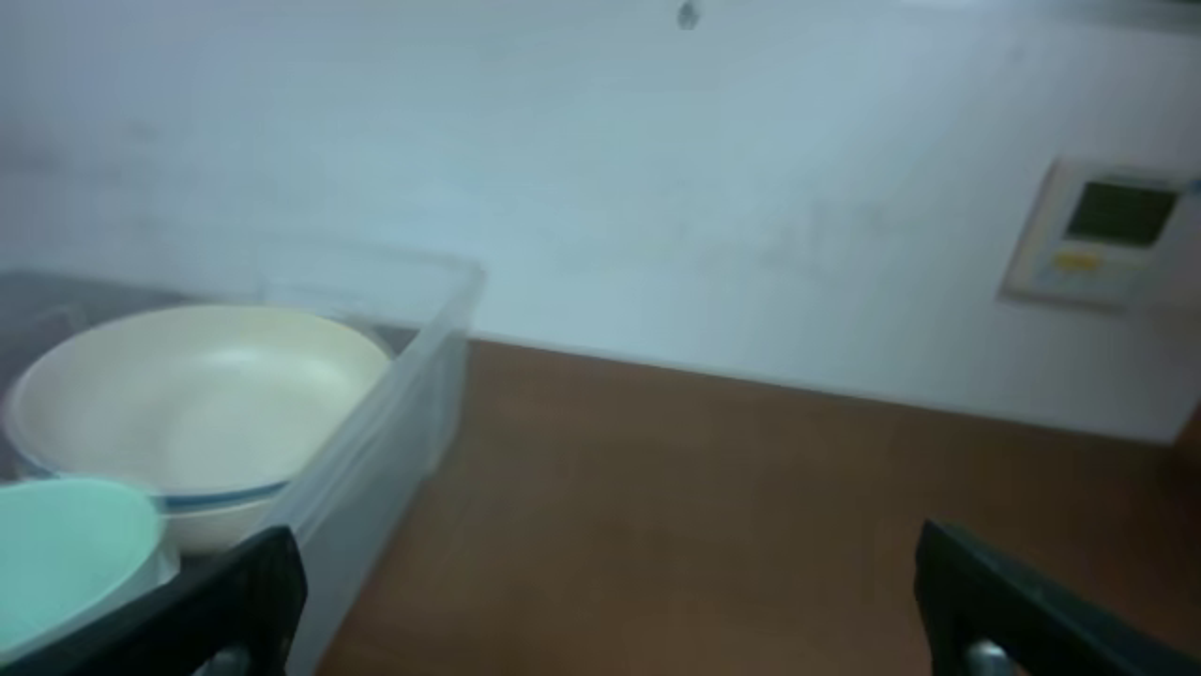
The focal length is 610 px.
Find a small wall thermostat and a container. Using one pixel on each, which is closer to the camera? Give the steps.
Small wall thermostat: at (1111, 216), depth ≈ 52.9 cm
Container: at (395, 291), depth ≈ 47.4 cm
Comparison: 47.4 < 52.9
Closer to the camera: container
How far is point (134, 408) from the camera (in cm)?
39.1
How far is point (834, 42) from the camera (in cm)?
51.2
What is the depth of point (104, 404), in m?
0.378
